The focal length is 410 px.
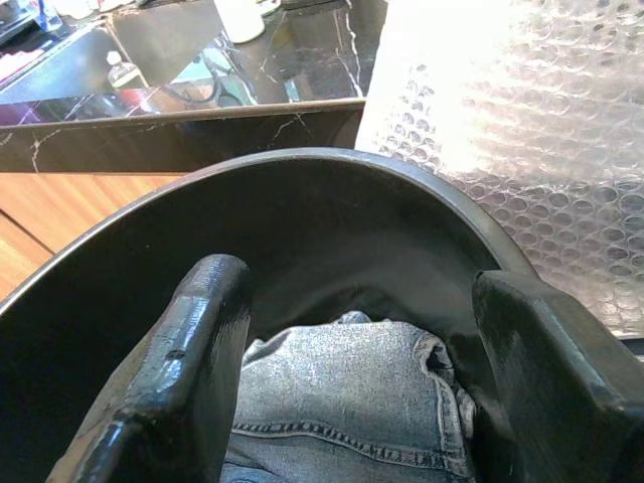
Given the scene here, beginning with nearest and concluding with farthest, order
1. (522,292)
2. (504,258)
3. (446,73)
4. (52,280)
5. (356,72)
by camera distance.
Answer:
(522,292) → (504,258) → (446,73) → (52,280) → (356,72)

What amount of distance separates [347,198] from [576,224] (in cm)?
11.0

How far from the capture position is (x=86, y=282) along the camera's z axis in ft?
0.83

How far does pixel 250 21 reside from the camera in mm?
591

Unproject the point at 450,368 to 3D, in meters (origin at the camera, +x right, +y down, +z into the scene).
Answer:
(0.079, 0.081, 0.262)

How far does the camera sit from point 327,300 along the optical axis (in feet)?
0.99

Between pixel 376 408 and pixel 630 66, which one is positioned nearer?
pixel 630 66

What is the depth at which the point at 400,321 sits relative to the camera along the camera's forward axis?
28.5 cm

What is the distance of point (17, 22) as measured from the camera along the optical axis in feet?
3.29

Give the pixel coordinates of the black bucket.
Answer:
[302, 216]

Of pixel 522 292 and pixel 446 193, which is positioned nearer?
pixel 522 292

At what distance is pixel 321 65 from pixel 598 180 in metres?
0.37

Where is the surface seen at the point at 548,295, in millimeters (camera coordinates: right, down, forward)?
(41, 10, 76)

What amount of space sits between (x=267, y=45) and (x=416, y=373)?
1.617 feet

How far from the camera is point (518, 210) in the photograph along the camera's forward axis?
0.20 meters

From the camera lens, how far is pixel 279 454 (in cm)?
28.5

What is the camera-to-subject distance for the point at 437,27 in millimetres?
166

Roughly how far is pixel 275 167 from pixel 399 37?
8.7cm
